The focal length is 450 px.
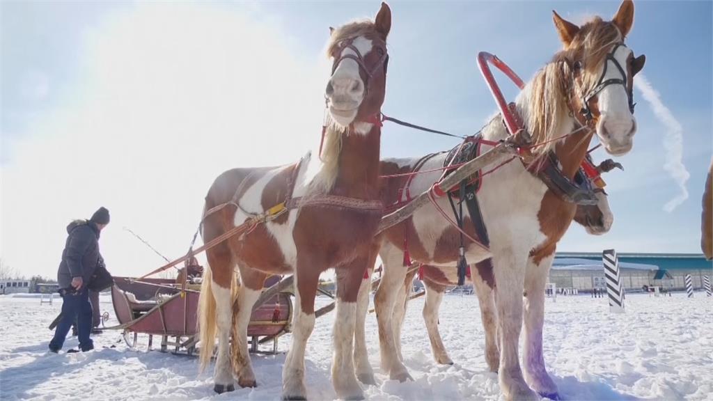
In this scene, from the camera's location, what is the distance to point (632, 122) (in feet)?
9.24

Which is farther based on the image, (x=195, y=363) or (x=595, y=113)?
(x=195, y=363)

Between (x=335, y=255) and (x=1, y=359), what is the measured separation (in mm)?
5641

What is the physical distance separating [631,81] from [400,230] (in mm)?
2375

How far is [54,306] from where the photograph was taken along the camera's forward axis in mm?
19375

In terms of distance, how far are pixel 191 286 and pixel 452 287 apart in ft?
13.5

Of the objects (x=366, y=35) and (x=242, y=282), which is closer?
(x=366, y=35)

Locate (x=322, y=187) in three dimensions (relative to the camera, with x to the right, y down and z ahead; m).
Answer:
(-0.25, -0.10, 3.33)

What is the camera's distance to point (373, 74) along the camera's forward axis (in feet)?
10.8

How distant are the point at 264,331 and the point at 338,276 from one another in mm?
3244

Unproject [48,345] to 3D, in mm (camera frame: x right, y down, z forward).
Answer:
(-5130, 2417, 7465)

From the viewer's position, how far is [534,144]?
333 centimetres

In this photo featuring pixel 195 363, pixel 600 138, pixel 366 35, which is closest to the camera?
pixel 600 138

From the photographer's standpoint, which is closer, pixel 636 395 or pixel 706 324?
pixel 636 395

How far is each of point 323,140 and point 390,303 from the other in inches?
86.8

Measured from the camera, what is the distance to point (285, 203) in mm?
3557

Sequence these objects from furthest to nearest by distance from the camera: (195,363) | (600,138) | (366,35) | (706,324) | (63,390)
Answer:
1. (706,324)
2. (195,363)
3. (63,390)
4. (366,35)
5. (600,138)

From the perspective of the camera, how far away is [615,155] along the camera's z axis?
2861mm

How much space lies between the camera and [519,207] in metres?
3.46

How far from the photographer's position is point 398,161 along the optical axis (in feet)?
17.7

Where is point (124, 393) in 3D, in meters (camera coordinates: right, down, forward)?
(-2.03, 1.69, 3.93)

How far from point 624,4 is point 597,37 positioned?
0.47m

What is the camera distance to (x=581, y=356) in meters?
5.51
